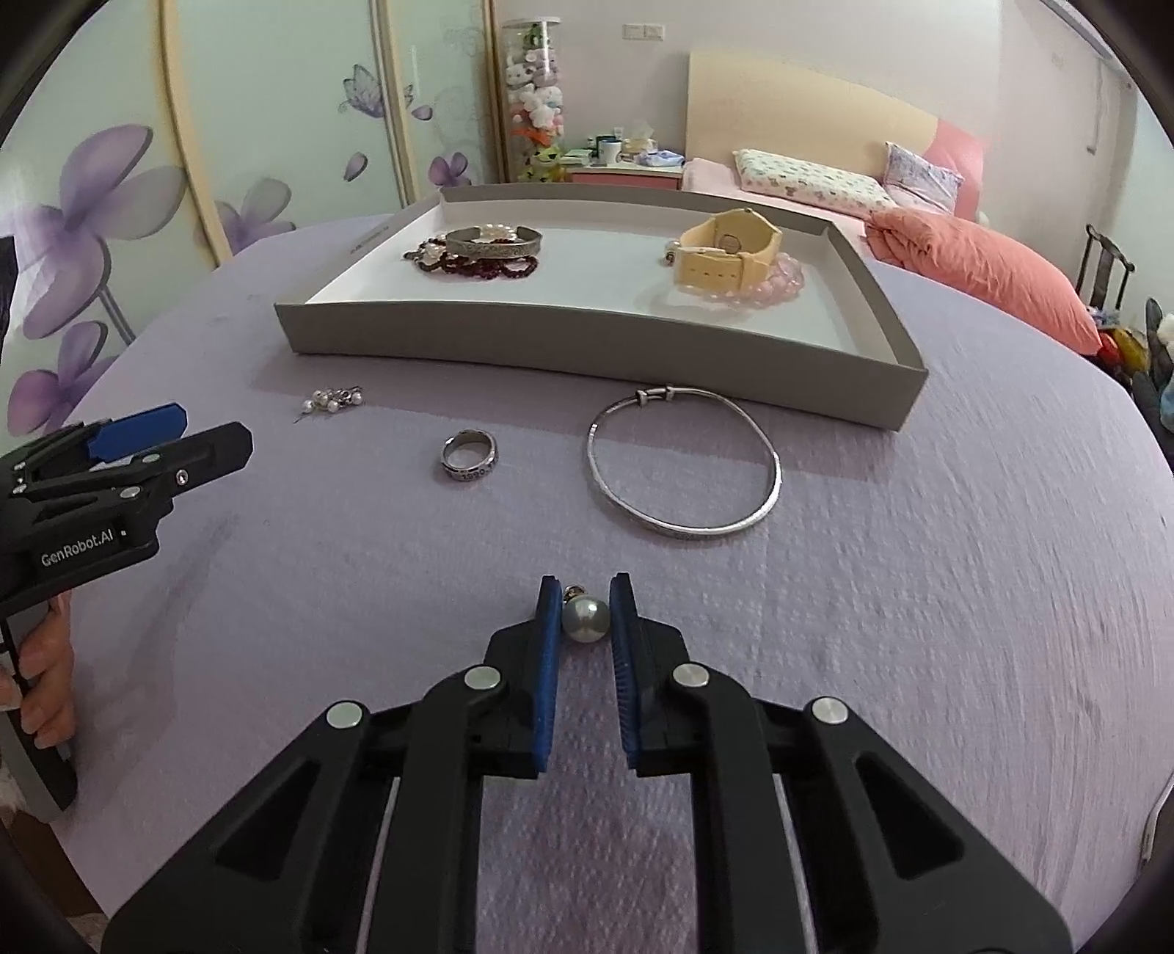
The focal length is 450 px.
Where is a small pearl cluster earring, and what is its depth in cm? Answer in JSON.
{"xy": [334, 401], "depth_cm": 18.6}
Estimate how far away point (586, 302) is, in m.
0.235
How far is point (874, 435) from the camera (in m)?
0.170
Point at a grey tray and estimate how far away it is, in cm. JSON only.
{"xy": [588, 349], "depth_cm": 17.9}
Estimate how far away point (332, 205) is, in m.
0.949
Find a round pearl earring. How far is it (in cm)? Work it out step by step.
Pixel: (585, 618)
Opposite edges: (585, 592), (585, 643)
Size in pixels = 643 - 592 = 51 px
True size ≈ 1.4 cm
Distance = focal length · true size / size in pixels = 450 · 1.4 / 51 = 12.4 cm
